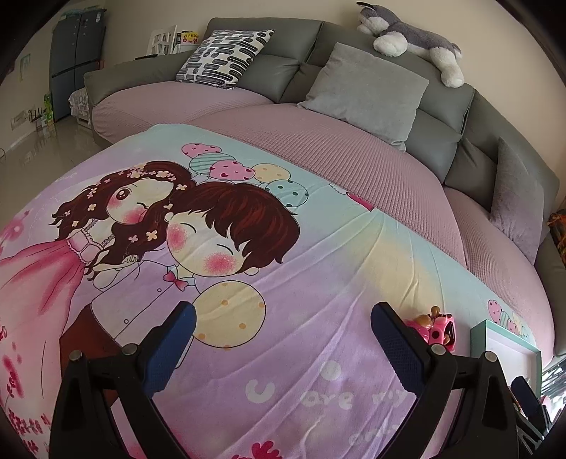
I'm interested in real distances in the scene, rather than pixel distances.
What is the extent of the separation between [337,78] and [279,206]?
25.68 inches

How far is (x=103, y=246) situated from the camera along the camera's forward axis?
0.17m

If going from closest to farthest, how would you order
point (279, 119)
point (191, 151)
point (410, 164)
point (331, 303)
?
point (331, 303) < point (191, 151) < point (279, 119) < point (410, 164)

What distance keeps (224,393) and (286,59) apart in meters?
1.15

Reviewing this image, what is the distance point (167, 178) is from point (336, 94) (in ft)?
2.10

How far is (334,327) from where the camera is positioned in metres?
0.18

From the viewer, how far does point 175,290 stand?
0.563 feet

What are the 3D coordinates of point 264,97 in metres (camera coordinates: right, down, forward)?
(-0.079, -0.653, 0.816)

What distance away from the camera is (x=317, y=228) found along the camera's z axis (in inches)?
10.01

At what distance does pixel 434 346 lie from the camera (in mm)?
66

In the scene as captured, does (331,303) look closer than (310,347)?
No

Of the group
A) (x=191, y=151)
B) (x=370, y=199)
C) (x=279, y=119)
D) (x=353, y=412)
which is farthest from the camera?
(x=279, y=119)

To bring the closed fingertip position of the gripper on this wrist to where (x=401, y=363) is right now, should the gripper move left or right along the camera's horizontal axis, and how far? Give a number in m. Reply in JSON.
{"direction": "right", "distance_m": 0.052}

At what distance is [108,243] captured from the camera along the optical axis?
0.18m

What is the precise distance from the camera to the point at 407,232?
305mm

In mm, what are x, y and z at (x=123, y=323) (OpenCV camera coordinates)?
(-132, 67, 136)

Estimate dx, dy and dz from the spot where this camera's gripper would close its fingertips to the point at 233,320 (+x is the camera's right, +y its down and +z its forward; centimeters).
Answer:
(-4.0, 2.9, 3.8)

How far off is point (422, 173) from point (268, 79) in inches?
29.80

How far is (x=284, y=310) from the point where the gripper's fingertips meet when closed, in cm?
5.7

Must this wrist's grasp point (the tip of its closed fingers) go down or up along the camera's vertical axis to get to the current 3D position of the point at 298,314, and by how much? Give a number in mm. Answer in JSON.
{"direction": "down", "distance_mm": 27}

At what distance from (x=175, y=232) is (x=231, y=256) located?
6.5cm

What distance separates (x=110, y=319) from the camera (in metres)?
0.13

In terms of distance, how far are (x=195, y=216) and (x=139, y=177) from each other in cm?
11.8

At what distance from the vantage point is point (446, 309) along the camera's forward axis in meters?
0.22

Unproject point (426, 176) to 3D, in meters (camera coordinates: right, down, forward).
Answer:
(0.469, -0.219, 0.567)

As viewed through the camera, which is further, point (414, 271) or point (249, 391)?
point (414, 271)

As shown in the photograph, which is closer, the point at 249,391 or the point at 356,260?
the point at 249,391
